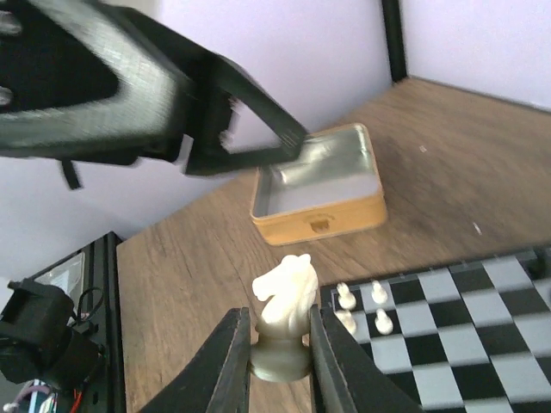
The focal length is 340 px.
**Question:** How far does the upright cream knight located at (x=284, y=296) lie from the point of view of this shot?
**Answer:** Approximately 8.8 cm.

**Question:** How far does pixel (x=15, y=62) lie from the point of view of this shot?
**Answer:** Approximately 10.4 cm.

**Question:** How far does pixel (x=491, y=276) lie from the point of view of this shot?
**Answer:** Approximately 33.5 cm.

**Question:** How far does pixel (x=396, y=69) lie from the point of view of this shot?
**Answer:** Approximately 76.9 cm.

